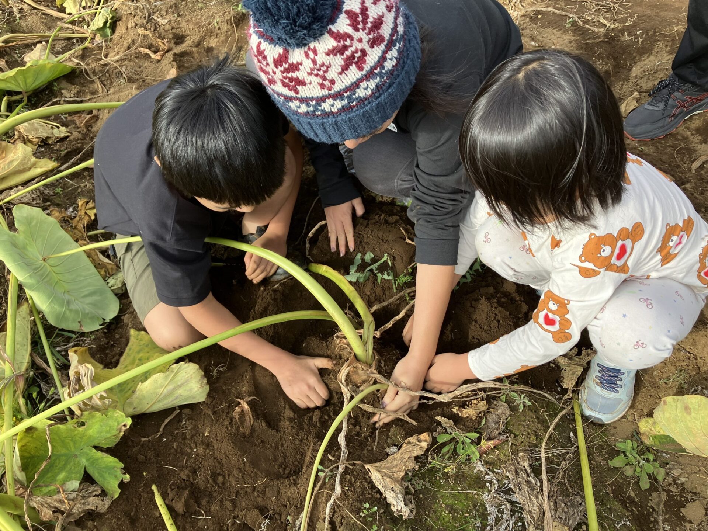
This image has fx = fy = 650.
[request] Does the blue and white sneaker located at <606, 392> measure wider than 4 centimeters across? True or false?
[reply] True
[request] Does the child with black hair located at <193, 202> measure wider than 14 centimeters across? True or false?
[reply] True
[request] The child with black hair located at <193, 202> — depth, in cm? Number only.
[reply] 98.4
